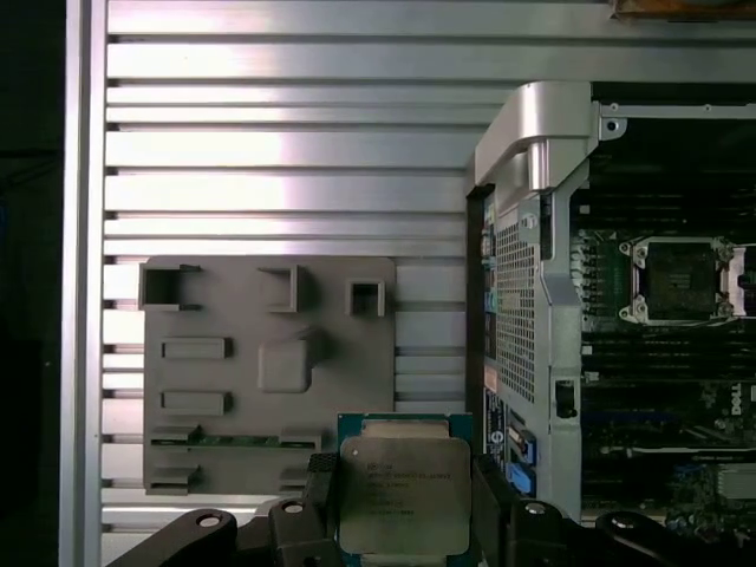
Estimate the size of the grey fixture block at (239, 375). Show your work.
Physical size ≈ 21.6 cm
Edges: (145, 375), (393, 375)
Apparent size = 393 − 145 = 248 px
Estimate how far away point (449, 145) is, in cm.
41.6
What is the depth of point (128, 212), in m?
0.419
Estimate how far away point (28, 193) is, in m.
1.254
